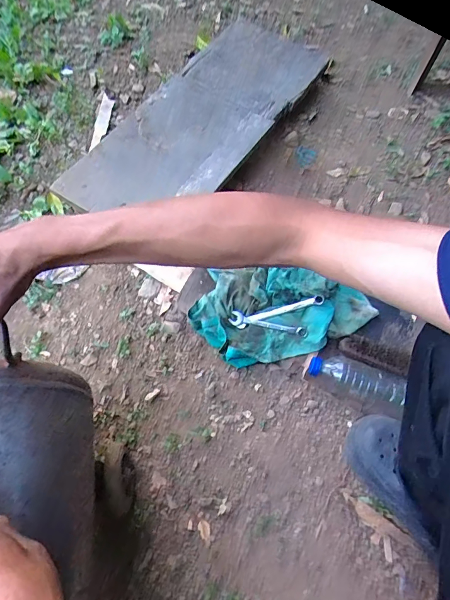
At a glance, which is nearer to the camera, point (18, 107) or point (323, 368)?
point (323, 368)

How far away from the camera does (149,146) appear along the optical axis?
0.84 m

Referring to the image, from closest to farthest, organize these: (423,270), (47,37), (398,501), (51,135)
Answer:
(423,270) < (398,501) < (51,135) < (47,37)

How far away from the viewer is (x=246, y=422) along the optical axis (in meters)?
0.65

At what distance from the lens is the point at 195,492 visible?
60.2 cm

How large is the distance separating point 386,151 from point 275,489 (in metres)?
0.80

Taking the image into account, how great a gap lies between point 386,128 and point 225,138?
1.409 feet

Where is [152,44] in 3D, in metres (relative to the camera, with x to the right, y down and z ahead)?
(-0.199, -0.700, 1.041)

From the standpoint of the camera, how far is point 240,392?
674 millimetres

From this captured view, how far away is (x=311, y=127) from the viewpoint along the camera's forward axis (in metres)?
0.95

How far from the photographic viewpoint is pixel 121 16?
1058mm

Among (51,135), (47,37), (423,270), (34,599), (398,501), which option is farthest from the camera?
(47,37)

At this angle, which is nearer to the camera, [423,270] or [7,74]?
[423,270]

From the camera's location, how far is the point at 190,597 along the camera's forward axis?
21.16 inches

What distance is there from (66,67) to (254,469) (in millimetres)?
1059

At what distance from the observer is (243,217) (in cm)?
34.0

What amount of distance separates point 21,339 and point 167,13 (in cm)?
99.5

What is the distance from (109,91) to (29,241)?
80.8cm

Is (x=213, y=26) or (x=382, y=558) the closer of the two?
(x=382, y=558)

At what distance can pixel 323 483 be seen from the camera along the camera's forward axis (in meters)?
0.61

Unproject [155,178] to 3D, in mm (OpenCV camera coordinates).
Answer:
(-148, -261, 813)

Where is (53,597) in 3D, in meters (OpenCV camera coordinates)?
(-0.095, 0.166, 0.212)

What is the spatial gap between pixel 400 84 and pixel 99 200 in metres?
0.85
